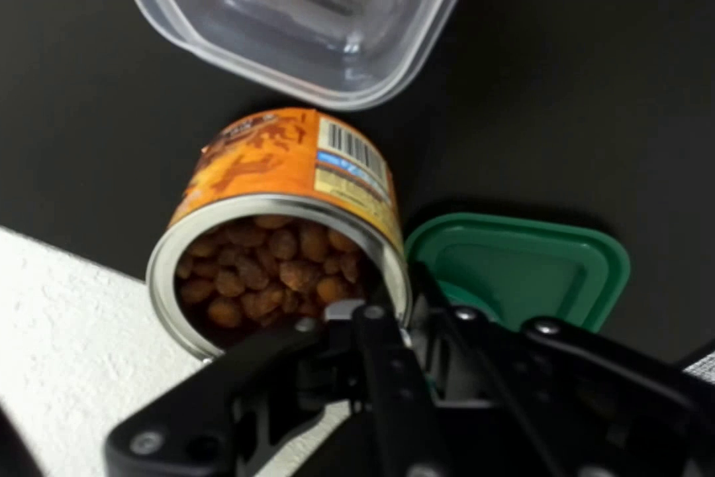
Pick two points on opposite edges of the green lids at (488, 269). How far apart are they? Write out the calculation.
Actual size ≈ 8.5 cm
Endpoints: (414, 259), (623, 289)
Size in the image = sqrt((623 - 414)^2 + (289 - 259)^2) = 211 px
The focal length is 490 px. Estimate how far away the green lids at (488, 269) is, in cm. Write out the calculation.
Distance = focal length * actual size / size in the image = 490 * 8.5 / 211 = 19.7 cm
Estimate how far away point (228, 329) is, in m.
0.177
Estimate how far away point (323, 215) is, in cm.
13.9
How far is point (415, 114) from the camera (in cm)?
18.1
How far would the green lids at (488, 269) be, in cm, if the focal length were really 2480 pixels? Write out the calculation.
Distance = focal length * actual size / size in the image = 2480 * 8.5 / 211 = 99.9 cm
